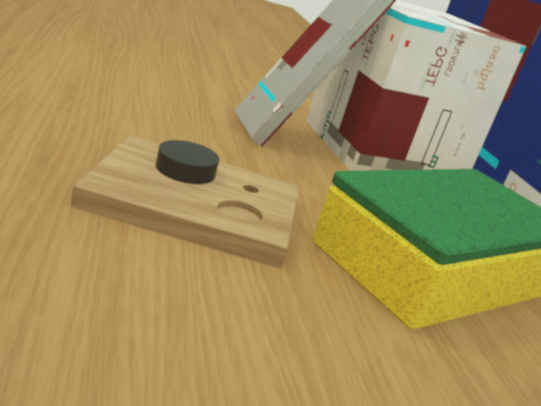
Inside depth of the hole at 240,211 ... 3 mm
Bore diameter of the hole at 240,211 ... 20 mm
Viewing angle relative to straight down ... 66 deg
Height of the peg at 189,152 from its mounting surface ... 9 mm
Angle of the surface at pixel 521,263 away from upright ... 0 deg
